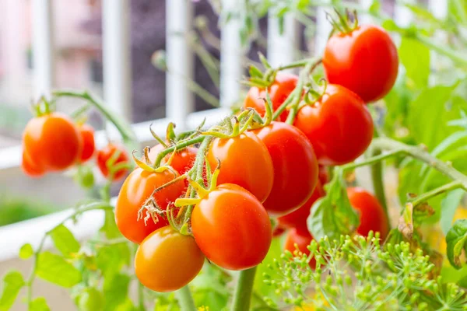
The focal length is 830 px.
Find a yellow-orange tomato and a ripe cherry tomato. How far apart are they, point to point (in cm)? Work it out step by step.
Yellow-orange tomato: at (138, 198), depth ≈ 34.6 cm
Ripe cherry tomato: at (288, 167), depth ≈ 36.9 cm
Difference in the image plane ≈ 6.5 cm
Depth difference = 36.9 - 34.6 = 2.3 cm
Straight-line distance = √(difference in the image plane² + depth difference²) = √(6.5² + 2.3²) = 6.9 cm
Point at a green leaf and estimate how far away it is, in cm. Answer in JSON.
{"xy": [333, 211], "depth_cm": 44.4}
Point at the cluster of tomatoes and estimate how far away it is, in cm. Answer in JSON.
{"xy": [65, 147], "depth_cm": 53.1}
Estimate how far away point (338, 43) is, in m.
0.432
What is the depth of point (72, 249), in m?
0.501
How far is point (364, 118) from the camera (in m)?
0.407
